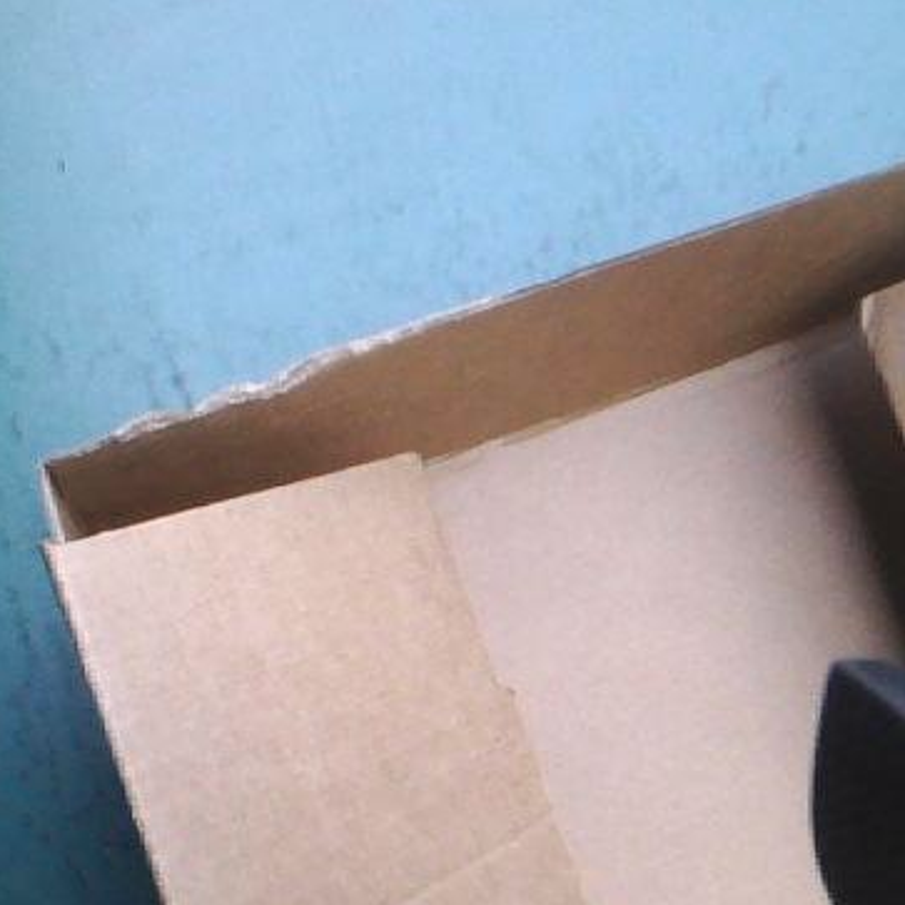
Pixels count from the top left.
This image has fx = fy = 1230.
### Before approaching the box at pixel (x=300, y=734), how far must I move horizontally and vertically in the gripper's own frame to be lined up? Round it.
You'd move 1 centimeter to the left and 6 centimeters down.

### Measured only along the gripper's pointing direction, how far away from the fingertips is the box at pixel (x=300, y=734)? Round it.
Around 10 centimeters to go.

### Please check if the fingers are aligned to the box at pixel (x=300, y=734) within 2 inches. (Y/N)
N

